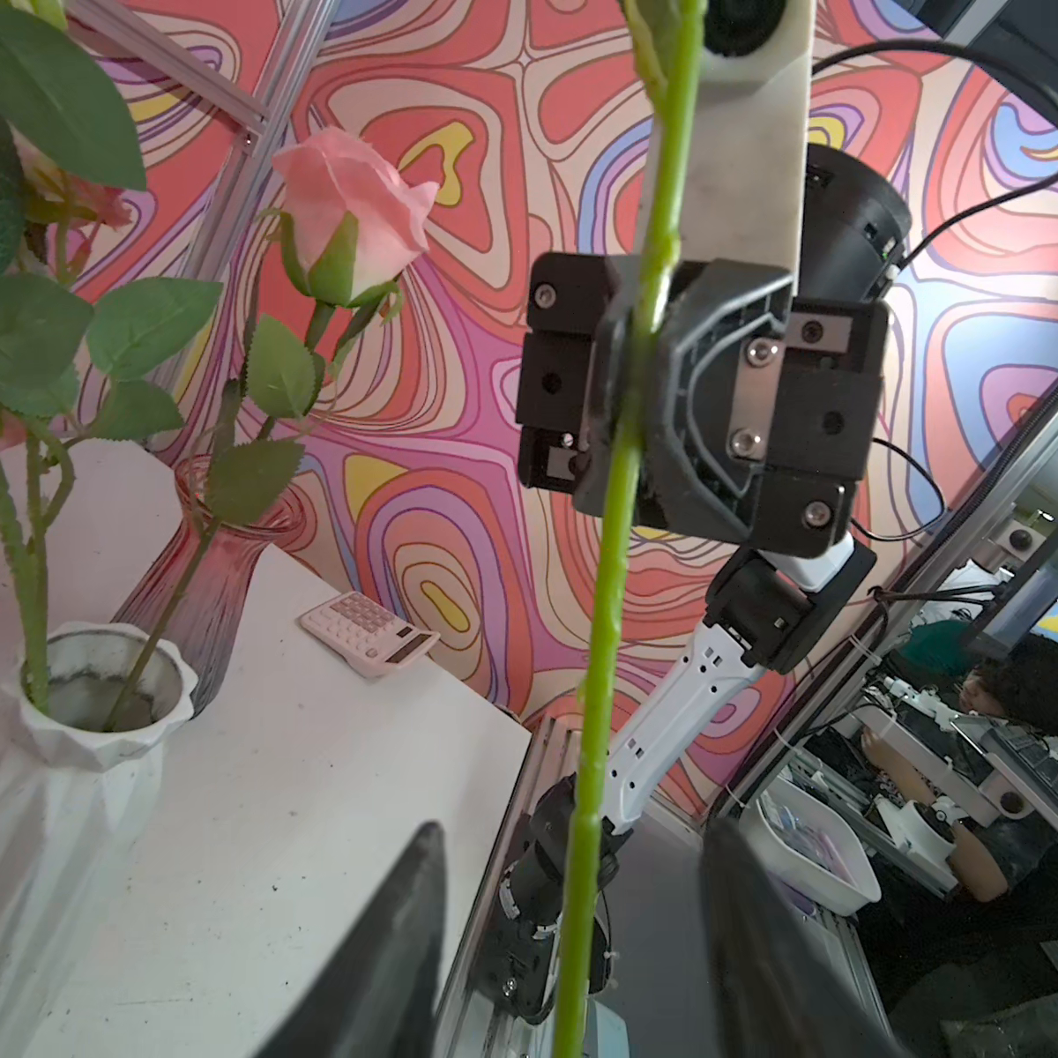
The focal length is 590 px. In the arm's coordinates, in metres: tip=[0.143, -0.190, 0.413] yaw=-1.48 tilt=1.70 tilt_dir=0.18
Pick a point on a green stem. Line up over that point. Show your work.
Green stem: pixel (672, 137)
Where the gripper would land: below the picture
Gap right in the picture ≈ -0.043 m
Gap up in the picture ≈ 0.043 m
Picture right, in the arm's axes = (cos(yaw), sin(yaw)) = (cos(-1.48), sin(-1.48)) = (0.091, -0.996)
Picture up, in the arm's axes = (-sin(yaw), cos(yaw)) = (0.996, 0.091)
Move = gap right × picture right + gap up × picture up = -0.043 × (0.091, -0.996) + 0.043 × (0.996, 0.091) = (0.039, 0.047) m
New position = tip + move = (0.143, -0.190) + (0.039, 0.047) = (0.182, -0.143) m
Length of the move = √(0.039² + 0.047²) = 0.061 m
Lined up before the move (within 0.02 m)? 0.061 ≥ 0.02, so no
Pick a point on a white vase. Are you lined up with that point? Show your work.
White vase: pixel (14, 875)
Where the gripper would land: below the picture
Gap right in the picture ≈ -0.121 m
Gap up in the picture ≈ 0.125 m
Picture right, in the arm's axes = (cos(yaw), sin(yaw)) = (cos(-1.48), sin(-1.48)) = (0.091, -0.996)
Picture up, in the arm's axes = (-sin(yaw), cos(yaw)) = (0.996, 0.091)
Move = gap right × picture right + gap up × picture up = -0.121 × (0.091, -0.996) + 0.125 × (0.996, 0.091) = (0.113, 0.132) m
New position = tip + move = (0.143, -0.190) + (0.113, 0.132) = (0.256, -0.058) m
Length of the move = √(0.113² + 0.132²) = 0.174 m
Lined up (within 0.02 m)? 0.174 ≥ 0.02, so no
